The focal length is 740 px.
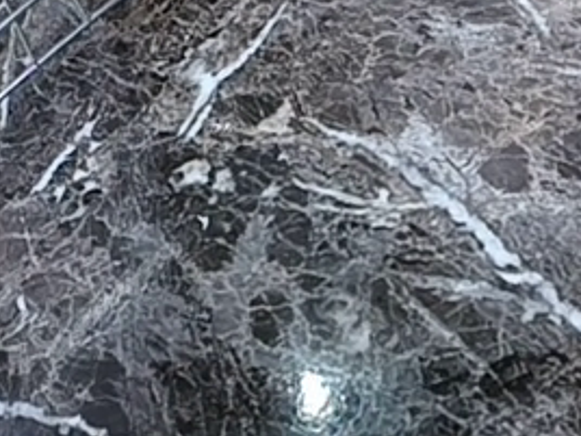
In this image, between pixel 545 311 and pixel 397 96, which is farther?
pixel 397 96

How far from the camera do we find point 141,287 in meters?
0.25

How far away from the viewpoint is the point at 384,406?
0.20 meters

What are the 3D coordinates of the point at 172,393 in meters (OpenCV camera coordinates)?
(-0.037, 0.054, 0.225)

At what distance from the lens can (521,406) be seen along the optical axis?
0.18m

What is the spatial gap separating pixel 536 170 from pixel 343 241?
6.3 centimetres

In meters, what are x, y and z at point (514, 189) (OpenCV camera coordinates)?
(0.066, -0.009, 0.213)

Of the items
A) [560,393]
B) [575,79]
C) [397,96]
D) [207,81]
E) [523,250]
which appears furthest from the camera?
[207,81]

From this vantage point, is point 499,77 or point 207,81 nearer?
point 499,77

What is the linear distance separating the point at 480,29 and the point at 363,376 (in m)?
0.13

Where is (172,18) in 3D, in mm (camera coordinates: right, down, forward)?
(-52, -88, 319)

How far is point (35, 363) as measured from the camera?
25.5 centimetres

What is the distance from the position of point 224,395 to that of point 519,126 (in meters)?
0.12

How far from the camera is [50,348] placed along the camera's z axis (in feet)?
0.83

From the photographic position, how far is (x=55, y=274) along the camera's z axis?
10.70 inches

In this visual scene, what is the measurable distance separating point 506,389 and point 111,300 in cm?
13.8

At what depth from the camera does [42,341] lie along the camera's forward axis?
0.26 meters

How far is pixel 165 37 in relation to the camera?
31.4 centimetres

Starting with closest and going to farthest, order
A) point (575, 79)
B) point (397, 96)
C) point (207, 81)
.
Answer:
point (575, 79)
point (397, 96)
point (207, 81)

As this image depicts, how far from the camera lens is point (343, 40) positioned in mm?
271

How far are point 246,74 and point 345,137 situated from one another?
0.06 meters

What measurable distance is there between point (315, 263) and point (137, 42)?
0.497 ft
